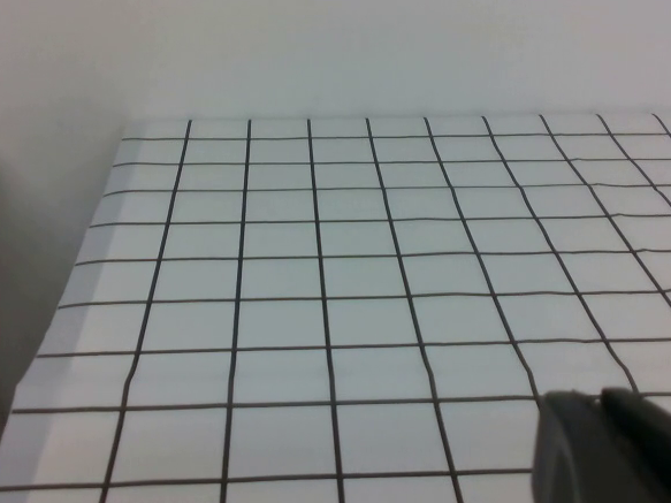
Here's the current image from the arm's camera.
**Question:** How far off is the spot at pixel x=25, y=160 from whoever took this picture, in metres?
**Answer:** 0.586 metres

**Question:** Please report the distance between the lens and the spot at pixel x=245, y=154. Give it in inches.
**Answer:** 21.1 inches

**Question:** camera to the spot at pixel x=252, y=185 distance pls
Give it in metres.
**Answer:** 0.499 metres

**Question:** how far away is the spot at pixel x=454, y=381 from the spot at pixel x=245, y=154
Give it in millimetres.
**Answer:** 267 millimetres

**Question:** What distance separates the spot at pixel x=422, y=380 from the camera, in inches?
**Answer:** 13.7 inches

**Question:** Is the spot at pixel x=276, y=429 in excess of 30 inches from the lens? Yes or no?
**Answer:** no

